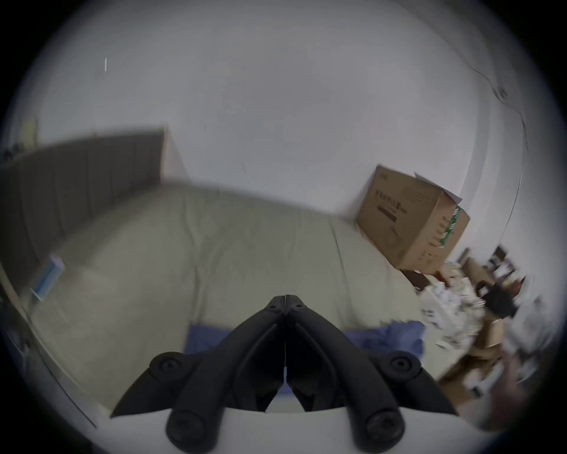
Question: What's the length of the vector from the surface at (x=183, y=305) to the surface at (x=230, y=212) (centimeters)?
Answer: 49.0 centimeters.

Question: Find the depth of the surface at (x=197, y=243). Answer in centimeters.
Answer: 48.1 centimeters.

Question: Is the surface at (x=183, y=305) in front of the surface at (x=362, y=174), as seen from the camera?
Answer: Yes.

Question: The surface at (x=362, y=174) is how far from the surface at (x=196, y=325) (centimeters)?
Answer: 127.4 centimeters.

